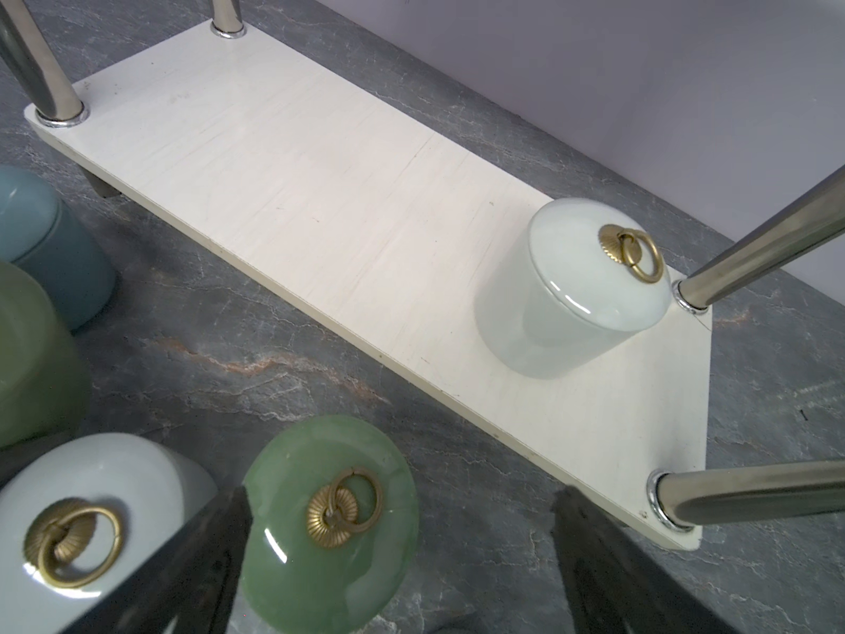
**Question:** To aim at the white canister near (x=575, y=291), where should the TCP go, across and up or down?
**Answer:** 0.079 metres to the right, 0.023 metres up

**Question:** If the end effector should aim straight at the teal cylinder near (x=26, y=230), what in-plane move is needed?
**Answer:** 0.202 metres to the left, 0.038 metres up

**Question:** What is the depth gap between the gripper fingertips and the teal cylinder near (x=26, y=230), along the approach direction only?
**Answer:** 0.124 metres

